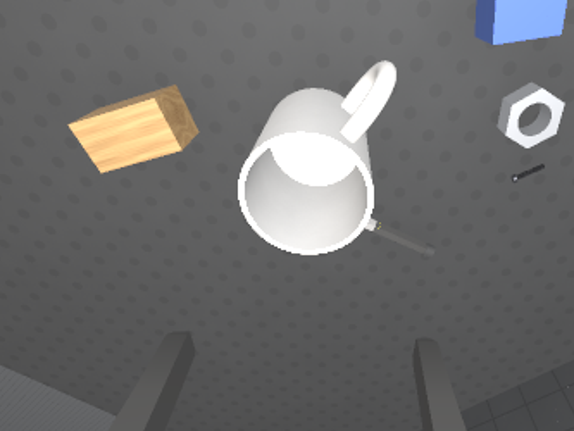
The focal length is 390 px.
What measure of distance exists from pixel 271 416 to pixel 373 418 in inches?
4.80

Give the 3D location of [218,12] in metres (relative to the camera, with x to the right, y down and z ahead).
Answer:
(-0.037, -0.114, 0.245)

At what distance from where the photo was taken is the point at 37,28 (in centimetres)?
26.5

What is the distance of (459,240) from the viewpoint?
11.64 inches

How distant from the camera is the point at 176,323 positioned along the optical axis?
38.1 cm

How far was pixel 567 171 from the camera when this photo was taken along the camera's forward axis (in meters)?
0.256

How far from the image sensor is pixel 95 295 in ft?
1.225

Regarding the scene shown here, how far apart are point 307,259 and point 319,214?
85 millimetres

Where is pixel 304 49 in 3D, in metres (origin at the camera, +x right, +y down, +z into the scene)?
(0.012, -0.099, 0.246)

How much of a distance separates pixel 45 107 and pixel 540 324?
433mm

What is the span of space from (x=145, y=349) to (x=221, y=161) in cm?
22.9

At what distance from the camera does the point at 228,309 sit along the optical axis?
14.33 inches

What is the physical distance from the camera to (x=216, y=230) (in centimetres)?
32.1

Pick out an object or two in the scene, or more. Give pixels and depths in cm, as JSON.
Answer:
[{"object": "block", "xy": [137, 130], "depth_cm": 25.0}, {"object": "nut", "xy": [542, 121], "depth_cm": 23.6}, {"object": "bolt", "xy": [526, 173], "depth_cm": 25.7}, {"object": "mug", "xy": [312, 174], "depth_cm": 28.1}]

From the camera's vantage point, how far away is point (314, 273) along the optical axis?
0.330 meters
